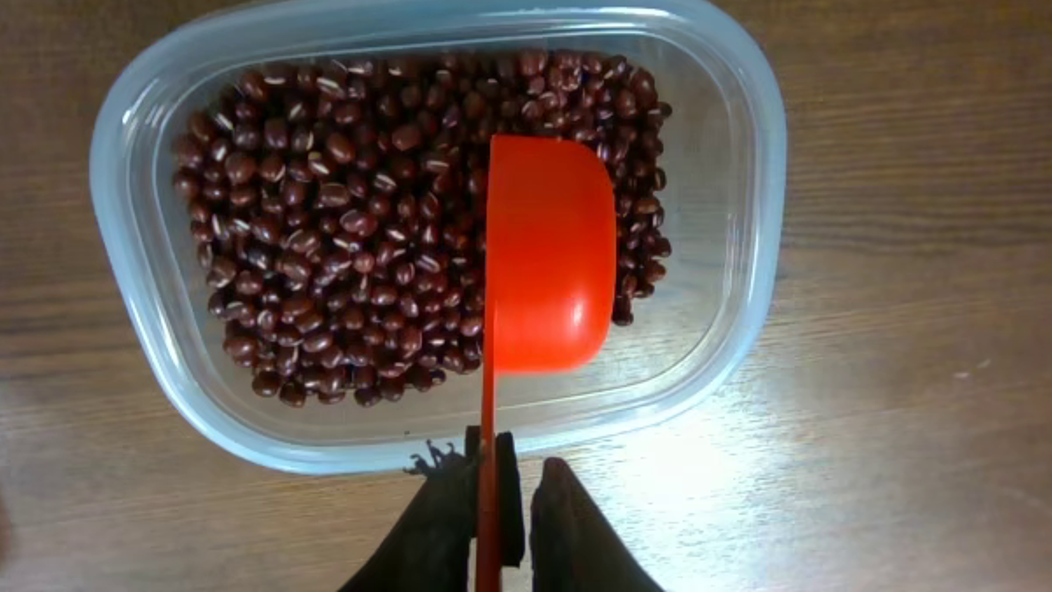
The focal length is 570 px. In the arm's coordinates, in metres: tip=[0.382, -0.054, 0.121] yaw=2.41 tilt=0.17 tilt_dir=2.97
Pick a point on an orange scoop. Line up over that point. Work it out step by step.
Orange scoop: pixel (552, 205)
Spot straight below the gripper: (484, 360)
Error right in the picture: about 0.017 m
Error up in the picture: about 0.035 m
Picture right, in the arm's axes = (cos(yaw), sin(yaw)) = (cos(2.41), sin(2.41)) = (-0.744, 0.668)
Picture up, in the arm's axes = (-sin(yaw), cos(yaw)) = (-0.668, -0.744)
Move = error right * picture right + error up * picture up = 0.017 * (-0.744, 0.668) + 0.035 * (-0.668, -0.744) = (-0.036, -0.015) m
New position = tip + move = (0.382, -0.054) + (-0.036, -0.015) = (0.346, -0.069) m
Length of the move = sqrt((-0.036)^2 + (-0.015)^2) = 0.039 m
Lined up already (within 0.02 m)? 0.039 >= 0.02, so no
